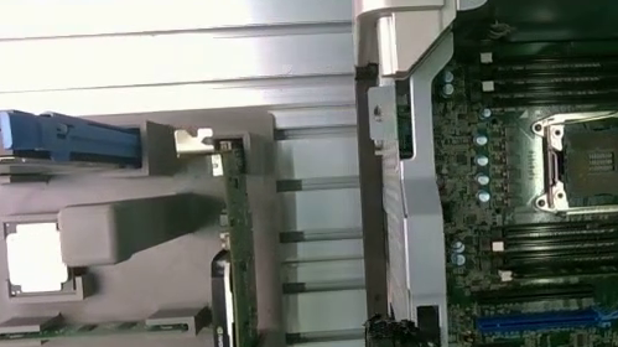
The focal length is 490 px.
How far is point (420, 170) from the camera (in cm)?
22.6
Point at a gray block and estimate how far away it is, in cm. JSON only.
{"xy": [105, 233], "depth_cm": 23.0}
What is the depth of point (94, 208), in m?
0.230
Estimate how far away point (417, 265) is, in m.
0.212
